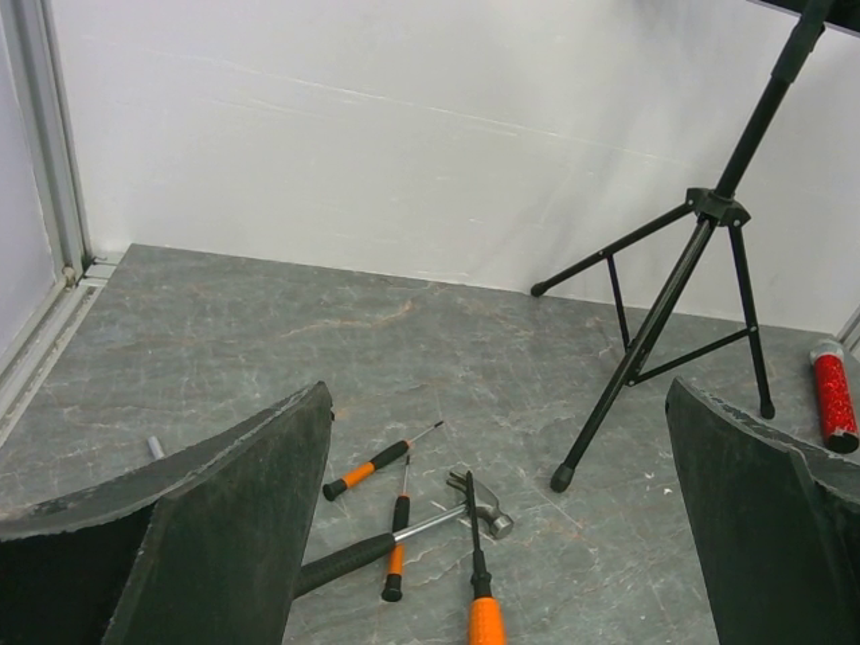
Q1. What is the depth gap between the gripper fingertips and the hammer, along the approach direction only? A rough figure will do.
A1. 3 inches

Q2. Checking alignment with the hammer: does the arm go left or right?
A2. Left

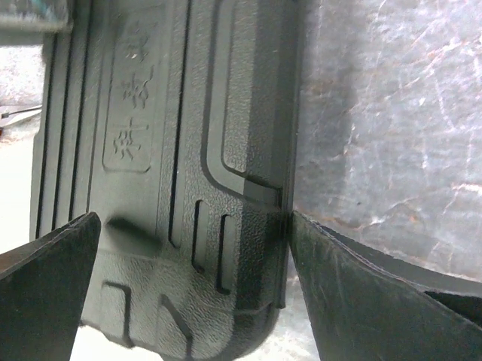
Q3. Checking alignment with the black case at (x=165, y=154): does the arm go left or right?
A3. Left

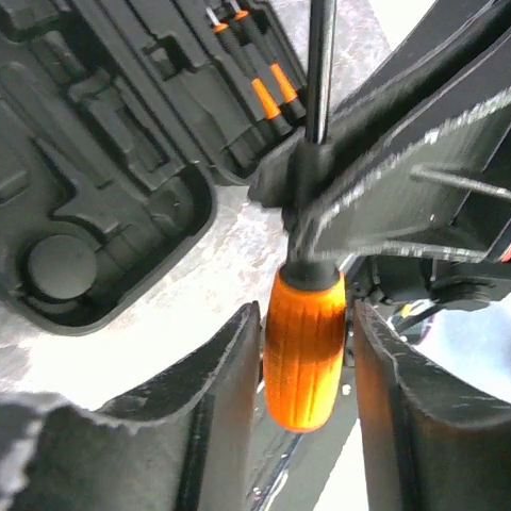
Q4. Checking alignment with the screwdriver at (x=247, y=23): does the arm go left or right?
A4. Left

